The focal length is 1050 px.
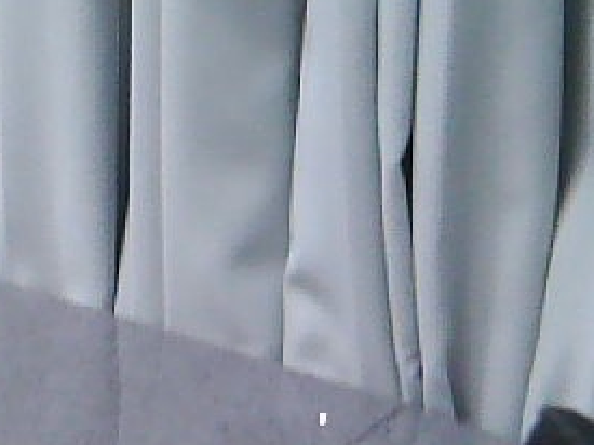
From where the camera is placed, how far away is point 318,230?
58.1cm

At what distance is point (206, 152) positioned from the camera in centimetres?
60.6

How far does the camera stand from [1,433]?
0.487 m

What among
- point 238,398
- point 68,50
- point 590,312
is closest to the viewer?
point 590,312

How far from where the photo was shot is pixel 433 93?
20.54 inches

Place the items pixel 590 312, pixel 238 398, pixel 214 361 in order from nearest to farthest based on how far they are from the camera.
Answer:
pixel 590 312, pixel 238 398, pixel 214 361

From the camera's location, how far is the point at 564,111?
0.537 meters

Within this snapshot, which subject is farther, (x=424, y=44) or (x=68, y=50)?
(x=68, y=50)

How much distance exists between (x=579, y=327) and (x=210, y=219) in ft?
0.701

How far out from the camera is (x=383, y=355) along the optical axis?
0.573 m

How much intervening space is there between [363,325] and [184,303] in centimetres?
12.1

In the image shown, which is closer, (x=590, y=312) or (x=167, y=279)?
(x=590, y=312)

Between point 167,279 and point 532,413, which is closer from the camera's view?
point 532,413

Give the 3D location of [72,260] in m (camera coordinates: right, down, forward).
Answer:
(-0.147, 0.025, 0.682)

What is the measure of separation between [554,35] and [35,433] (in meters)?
0.311

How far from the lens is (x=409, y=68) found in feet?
1.736

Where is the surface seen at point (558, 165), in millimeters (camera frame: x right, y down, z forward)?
(128, -28, 532)

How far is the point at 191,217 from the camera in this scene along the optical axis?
2.026 ft

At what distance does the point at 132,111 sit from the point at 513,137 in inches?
9.27

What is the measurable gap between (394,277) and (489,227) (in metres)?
0.055

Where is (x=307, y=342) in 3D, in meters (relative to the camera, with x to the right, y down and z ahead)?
(0.006, 0.068, 0.604)

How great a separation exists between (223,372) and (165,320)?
7.7 cm

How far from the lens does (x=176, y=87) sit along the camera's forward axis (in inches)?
23.70
